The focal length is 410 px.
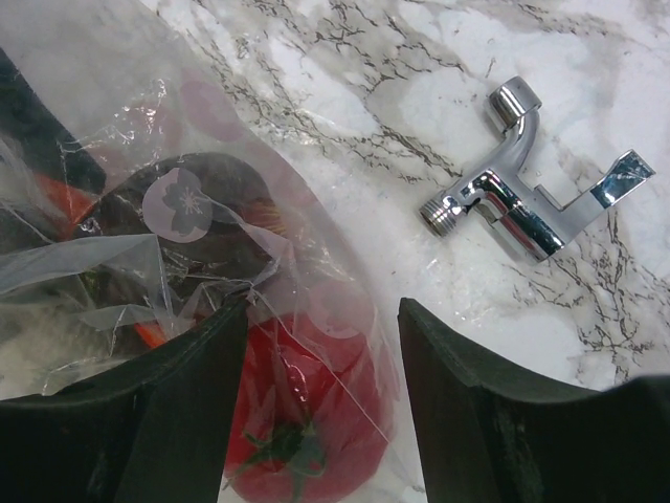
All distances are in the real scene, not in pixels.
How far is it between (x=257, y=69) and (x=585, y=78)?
0.573ft

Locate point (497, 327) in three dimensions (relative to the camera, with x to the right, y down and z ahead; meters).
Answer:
(0.086, 0.039, 0.219)

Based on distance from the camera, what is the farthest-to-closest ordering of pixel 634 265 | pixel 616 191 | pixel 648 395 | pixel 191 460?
pixel 634 265, pixel 616 191, pixel 191 460, pixel 648 395

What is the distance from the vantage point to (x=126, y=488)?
0.222ft

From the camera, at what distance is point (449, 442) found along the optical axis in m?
0.081

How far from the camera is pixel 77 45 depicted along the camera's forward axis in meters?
0.230

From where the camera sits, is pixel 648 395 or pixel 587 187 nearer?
pixel 648 395

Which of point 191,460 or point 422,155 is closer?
point 191,460

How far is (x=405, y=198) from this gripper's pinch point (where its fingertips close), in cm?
9.7

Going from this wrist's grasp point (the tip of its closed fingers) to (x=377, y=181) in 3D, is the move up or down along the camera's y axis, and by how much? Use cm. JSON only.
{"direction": "up", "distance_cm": 5.8}

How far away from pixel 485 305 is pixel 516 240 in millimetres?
40

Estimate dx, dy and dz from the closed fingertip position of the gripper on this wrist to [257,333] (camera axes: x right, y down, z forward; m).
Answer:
(-0.025, 0.011, 0.011)

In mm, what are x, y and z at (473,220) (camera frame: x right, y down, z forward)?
(72, -18, 218)

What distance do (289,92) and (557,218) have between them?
0.150 meters

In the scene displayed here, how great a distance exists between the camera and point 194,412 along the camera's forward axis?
9.3cm

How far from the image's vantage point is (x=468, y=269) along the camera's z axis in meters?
0.219

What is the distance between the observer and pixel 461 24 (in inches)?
8.51

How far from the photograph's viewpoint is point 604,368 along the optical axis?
0.216m

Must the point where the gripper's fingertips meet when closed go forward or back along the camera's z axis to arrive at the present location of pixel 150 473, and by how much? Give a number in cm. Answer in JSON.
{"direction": "back", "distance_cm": 7.7}

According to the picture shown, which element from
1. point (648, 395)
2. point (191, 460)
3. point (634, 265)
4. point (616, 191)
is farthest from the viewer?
point (634, 265)

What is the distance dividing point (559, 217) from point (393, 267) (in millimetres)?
84

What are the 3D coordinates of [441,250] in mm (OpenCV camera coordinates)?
(55, -2, 220)

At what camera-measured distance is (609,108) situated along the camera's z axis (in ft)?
0.697

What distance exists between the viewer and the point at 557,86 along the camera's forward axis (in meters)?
0.214

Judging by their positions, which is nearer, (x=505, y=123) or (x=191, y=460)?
(x=191, y=460)

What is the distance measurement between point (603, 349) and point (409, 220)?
0.123 m

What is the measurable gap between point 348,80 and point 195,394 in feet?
0.600
